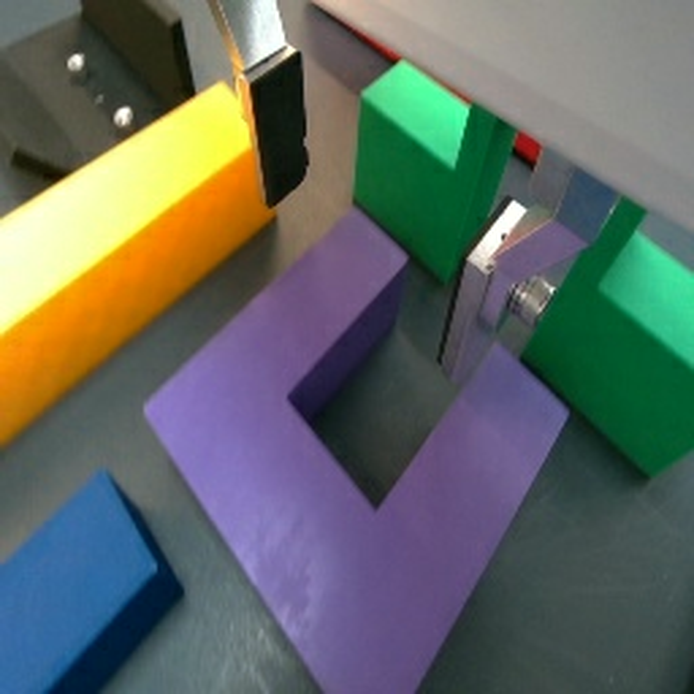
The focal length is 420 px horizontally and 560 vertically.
point (x=367, y=96) depth from viewpoint - 181 millimeters.
distance point (x=573, y=432) to point (x=88, y=630) - 175 millimeters.
point (x=88, y=630) camera range - 109 millimeters.
